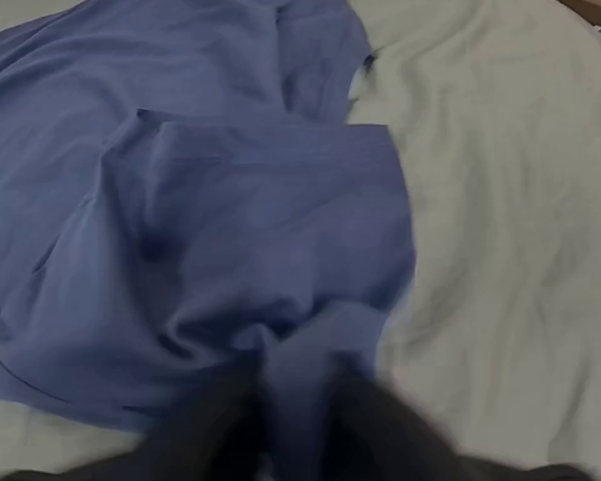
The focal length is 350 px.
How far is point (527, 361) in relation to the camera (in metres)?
0.13

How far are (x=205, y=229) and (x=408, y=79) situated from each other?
0.581 ft

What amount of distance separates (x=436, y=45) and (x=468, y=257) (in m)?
0.20

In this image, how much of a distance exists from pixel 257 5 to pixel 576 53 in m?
0.34

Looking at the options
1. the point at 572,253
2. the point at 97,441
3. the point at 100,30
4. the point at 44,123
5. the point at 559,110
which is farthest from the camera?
the point at 100,30

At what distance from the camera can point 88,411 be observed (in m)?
0.13

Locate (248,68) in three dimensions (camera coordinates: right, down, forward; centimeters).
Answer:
(-3.4, -11.5, 21.5)

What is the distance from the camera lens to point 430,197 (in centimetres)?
17.4

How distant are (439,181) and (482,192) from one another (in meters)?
0.03

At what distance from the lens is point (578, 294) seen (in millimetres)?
145

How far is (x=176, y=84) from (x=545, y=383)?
0.868 ft

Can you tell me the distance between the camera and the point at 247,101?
19.9cm

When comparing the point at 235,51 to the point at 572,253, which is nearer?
the point at 572,253

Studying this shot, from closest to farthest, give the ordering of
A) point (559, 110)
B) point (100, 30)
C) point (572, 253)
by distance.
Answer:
1. point (572, 253)
2. point (559, 110)
3. point (100, 30)

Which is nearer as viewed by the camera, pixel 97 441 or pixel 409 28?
pixel 97 441

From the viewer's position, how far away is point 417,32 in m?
0.27

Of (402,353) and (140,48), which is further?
(140,48)

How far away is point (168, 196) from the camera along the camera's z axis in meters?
0.16

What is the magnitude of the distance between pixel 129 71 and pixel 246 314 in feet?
0.65

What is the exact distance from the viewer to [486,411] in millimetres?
123

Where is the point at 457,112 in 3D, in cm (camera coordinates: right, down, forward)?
(10.5, -8.3, 20.9)

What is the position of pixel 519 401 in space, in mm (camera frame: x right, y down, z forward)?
(93, 70, 123)

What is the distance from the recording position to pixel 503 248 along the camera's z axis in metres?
0.16
